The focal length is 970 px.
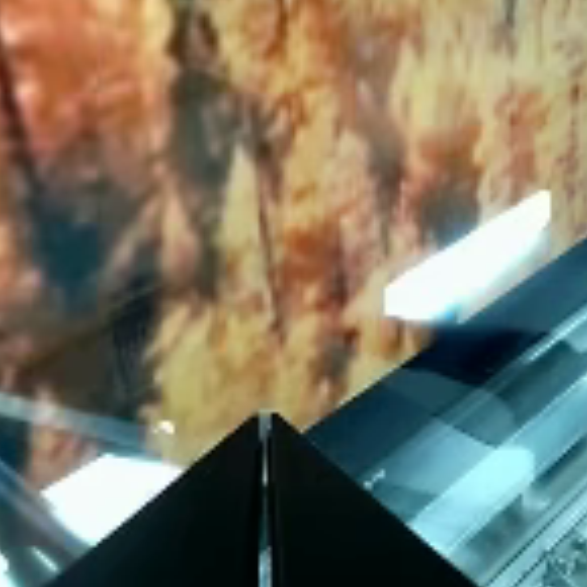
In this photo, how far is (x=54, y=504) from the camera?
32.1cm

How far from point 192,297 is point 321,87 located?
88 mm

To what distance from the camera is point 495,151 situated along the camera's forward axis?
0.438 meters

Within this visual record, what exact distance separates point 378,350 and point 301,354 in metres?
0.050

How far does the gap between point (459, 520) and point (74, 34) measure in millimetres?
317

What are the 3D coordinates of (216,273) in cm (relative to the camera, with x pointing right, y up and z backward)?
(-2.7, 0.7, -34.0)

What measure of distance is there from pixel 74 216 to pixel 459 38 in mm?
185

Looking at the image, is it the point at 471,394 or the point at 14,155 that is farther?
the point at 471,394

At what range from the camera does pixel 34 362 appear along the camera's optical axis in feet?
0.976

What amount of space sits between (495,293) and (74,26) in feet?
0.890

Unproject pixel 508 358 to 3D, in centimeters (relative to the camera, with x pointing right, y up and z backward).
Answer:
(11.1, -3.4, -50.6)

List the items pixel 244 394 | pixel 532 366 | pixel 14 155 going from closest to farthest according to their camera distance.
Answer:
pixel 14 155 → pixel 244 394 → pixel 532 366

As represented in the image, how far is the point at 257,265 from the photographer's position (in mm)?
353

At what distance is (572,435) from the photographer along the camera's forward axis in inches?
21.66

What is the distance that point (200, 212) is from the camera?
0.326m

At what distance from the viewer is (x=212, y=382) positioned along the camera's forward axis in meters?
0.357

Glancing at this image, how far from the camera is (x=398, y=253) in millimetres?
411

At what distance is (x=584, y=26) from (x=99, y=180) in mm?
268

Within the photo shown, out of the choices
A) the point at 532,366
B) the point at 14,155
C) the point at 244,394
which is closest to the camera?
the point at 14,155

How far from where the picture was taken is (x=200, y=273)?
0.335 m

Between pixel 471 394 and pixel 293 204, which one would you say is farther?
pixel 471 394

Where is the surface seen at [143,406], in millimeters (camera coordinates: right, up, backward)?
(-52, -39, -336)
